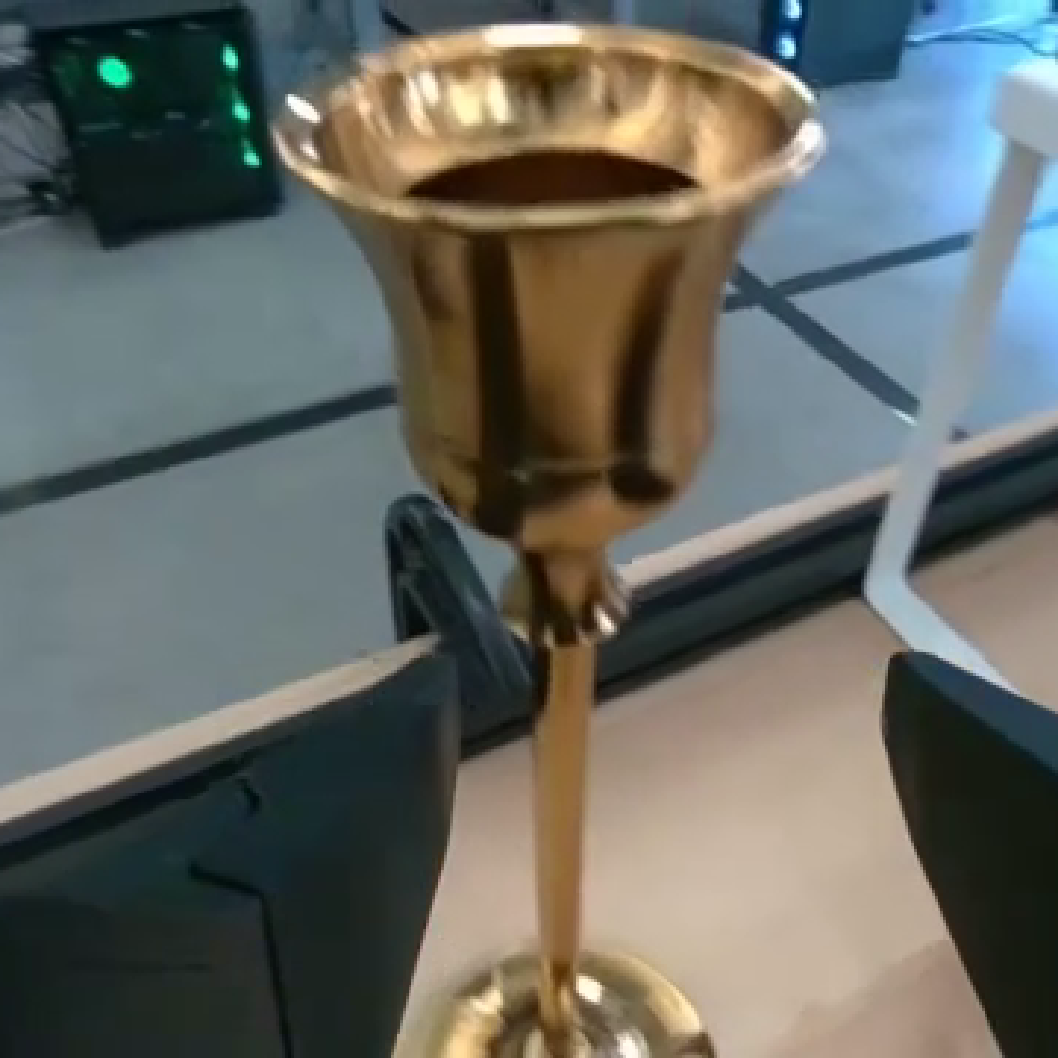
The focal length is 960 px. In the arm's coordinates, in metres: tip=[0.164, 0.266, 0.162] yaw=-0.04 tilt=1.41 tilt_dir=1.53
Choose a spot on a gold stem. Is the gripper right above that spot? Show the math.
Gold stem: at (562, 730)
Going straight down, the gripper lands at: (678, 703)
Gap right in the picture ≈ -0.013 m
Gap up in the picture ≈ -0.006 m
Picture right, in the arm's axes = (cos(yaw), sin(yaw)) = (cos(-0.04), sin(-0.04)) = (0.999, -0.040)
Picture up, in the arm's axes = (-sin(yaw), cos(yaw)) = (0.040, 0.999)
Move = gap right × picture right + gap up × picture up = -0.013 × (0.999, -0.040) + (-0.006) × (0.040, 0.999) = (-0.013, -0.005) m
Goal = tip + move = (0.164, 0.266) + (-0.013, -0.005) = (0.151, 0.261) m
Distance to move = √((-0.013)² + (-0.005)²) = 0.014 m
Lined up (within 0.02 m)? 0.014 < 0.02, so yes
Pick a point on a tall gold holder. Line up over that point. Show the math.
Tall gold holder: at (548, 163)
Going straight down, the gripper lands at: (678, 703)
Gap right in the picture ≈ -0.013 m
Gap up in the picture ≈ -0.004 m
Picture right, in the arm's axes = (cos(yaw), sin(yaw)) = (cos(-0.04), sin(-0.04)) = (0.999, -0.040)
Picture up, in the arm's axes = (-sin(yaw), cos(yaw)) = (0.040, 0.999)
Move = gap right × picture right + gap up × picture up = -0.013 × (0.999, -0.040) + (-0.004) × (0.040, 0.999) = (-0.013, -0.003) m
Goal = tip + move = (0.164, 0.266) + (-0.013, -0.003) = (0.151, 0.263) m
Distance to move = √((-0.013)² + (-0.003)²) = 0.013 m
Lined up already (within 0.02 m)? 0.013 < 0.02, so yes
